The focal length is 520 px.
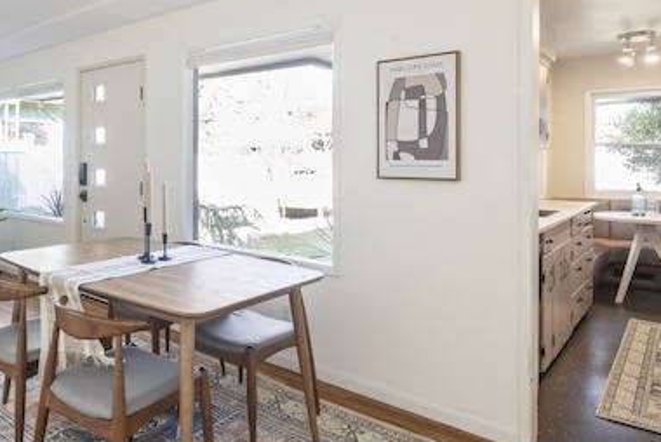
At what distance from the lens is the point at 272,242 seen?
3.58 m

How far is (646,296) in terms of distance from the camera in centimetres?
537

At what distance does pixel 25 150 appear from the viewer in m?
5.41

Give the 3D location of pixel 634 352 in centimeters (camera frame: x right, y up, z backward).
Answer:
(195, -85, -383)

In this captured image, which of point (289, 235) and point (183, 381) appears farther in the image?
point (289, 235)

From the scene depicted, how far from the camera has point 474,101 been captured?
8.38ft

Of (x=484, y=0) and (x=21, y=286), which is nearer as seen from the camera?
(x=21, y=286)

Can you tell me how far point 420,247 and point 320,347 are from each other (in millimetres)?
862

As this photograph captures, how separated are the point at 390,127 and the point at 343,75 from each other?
42 centimetres

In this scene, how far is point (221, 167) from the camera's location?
380 centimetres

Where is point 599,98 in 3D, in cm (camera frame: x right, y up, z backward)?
(285, 135, -609)

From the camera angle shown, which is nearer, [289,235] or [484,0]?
[484,0]

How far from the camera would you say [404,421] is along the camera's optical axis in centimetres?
269

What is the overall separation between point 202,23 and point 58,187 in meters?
2.69

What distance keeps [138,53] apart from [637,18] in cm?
404

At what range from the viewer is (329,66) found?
3159 millimetres

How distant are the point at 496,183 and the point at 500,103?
0.37 m

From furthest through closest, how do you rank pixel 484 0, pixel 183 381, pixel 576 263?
pixel 576 263
pixel 484 0
pixel 183 381

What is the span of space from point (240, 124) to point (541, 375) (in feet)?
8.26

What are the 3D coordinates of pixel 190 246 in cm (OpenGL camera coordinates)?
(-84, -15, -297)

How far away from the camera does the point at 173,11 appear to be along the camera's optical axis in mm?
3612

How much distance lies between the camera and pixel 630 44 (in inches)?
207

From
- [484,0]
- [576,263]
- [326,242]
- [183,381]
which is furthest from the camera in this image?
[576,263]
